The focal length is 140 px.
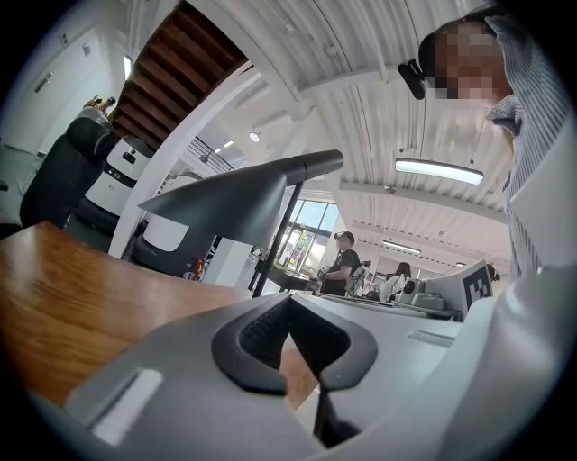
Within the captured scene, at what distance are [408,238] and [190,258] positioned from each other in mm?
4943

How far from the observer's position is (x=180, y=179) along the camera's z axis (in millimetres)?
1092

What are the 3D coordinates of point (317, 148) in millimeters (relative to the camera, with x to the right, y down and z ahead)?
(429, -1162, 1763)

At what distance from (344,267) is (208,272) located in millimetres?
1389

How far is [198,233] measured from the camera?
4.111 feet

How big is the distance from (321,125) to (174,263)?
2.526 m

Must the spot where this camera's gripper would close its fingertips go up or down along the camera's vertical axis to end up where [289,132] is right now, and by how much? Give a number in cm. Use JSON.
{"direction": "up", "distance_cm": 121.4}

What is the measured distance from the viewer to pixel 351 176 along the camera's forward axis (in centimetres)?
247.7

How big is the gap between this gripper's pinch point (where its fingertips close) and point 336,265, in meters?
1.536

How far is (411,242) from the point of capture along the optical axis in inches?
125.88

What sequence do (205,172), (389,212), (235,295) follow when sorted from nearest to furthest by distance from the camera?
(235,295), (389,212), (205,172)

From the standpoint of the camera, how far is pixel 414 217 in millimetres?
2483

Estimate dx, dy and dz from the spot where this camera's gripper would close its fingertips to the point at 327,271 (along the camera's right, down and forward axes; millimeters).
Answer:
(459, 449, 1415)

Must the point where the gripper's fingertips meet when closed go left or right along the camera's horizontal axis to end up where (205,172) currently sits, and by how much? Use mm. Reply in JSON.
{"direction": "left", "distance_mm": 4048}

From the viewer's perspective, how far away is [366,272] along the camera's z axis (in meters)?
1.384

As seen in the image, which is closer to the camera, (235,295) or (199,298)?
(199,298)

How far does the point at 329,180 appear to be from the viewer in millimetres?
2526

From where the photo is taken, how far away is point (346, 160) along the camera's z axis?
217.6 centimetres

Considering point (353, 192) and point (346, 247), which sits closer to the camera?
point (346, 247)

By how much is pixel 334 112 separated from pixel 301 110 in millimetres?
463

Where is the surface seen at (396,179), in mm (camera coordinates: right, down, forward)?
(1902, -868, 1946)

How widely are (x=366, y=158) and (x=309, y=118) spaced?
1143 millimetres

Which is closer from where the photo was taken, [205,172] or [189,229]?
[189,229]

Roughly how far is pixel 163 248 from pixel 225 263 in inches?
25.72

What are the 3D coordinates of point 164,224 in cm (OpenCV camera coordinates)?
(-115.8, -4.0, 102.2)

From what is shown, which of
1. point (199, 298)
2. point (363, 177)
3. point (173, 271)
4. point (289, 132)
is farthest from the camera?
point (363, 177)

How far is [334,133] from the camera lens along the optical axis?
1.767 metres
